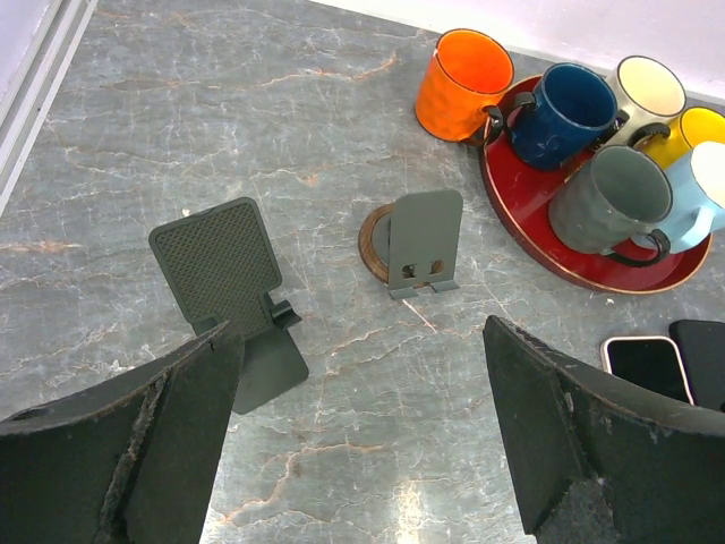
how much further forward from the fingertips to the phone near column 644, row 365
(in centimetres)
About 13.3 centimetres.
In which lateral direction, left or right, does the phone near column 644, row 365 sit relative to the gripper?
Right.
